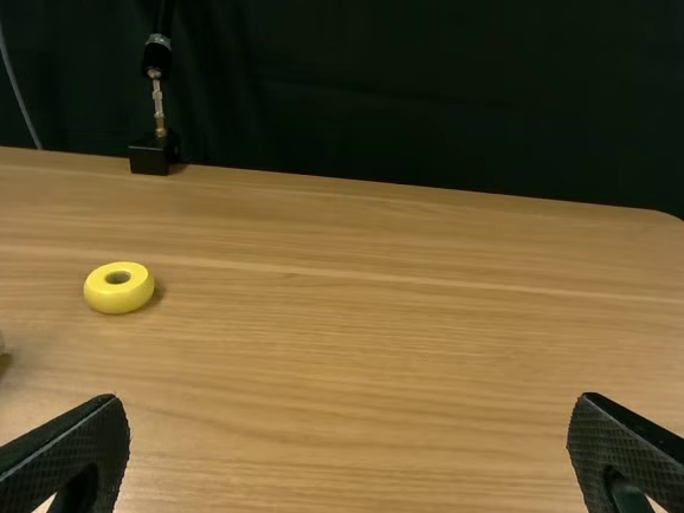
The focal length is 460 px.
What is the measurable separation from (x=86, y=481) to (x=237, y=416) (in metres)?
0.20

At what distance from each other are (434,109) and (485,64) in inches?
3.58

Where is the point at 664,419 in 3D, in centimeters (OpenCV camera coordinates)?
(21.9, 11.1, 30.7)

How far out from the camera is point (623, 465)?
0.08 m

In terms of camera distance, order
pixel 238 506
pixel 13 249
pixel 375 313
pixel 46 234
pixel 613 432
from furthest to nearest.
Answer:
pixel 46 234
pixel 13 249
pixel 375 313
pixel 238 506
pixel 613 432

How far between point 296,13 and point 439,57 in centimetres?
20.5

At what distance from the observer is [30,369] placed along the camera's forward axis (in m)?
0.29

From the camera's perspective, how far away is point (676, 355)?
0.37 meters

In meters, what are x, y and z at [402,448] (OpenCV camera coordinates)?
(0.036, 0.113, 0.269)

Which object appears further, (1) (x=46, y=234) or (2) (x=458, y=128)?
(2) (x=458, y=128)

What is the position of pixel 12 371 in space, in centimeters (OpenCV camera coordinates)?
(-20.9, 7.3, 29.0)

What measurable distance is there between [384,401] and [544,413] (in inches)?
4.24

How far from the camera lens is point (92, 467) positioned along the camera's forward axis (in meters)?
0.08

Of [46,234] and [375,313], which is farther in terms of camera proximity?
[46,234]

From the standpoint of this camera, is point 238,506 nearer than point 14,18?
Yes

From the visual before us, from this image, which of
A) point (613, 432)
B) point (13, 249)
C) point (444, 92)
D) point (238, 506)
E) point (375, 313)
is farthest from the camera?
point (444, 92)

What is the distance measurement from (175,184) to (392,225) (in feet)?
0.86

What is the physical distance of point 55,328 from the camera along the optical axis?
326 millimetres

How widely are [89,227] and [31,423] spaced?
0.779 ft

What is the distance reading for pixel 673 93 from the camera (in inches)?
25.54

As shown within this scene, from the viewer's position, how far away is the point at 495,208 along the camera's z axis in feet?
1.91

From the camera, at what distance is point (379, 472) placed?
0.837ft

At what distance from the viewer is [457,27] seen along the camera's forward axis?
616 mm
